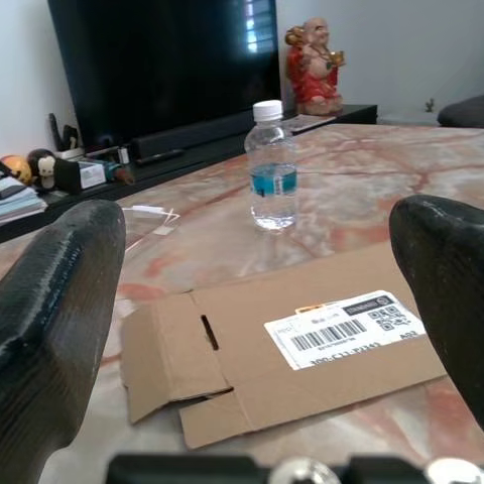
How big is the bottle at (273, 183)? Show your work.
True size ≈ 13.4 cm
Edge pixels: (264, 101), (278, 229)
Size in pixels = √((278 − 264)² + (229 − 101)²) = 129 px
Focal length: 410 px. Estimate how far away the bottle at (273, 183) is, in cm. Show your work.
Distance = focal length × true size ÷ size in pixels = 410 × 13.4 ÷ 129 = 42.6 cm
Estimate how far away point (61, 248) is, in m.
0.069
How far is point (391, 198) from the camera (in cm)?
47.9
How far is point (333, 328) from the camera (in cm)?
27.1
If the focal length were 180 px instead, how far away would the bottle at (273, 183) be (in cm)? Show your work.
Distance = focal length × true size ÷ size in pixels = 180 × 13.4 ÷ 129 = 18.7 cm
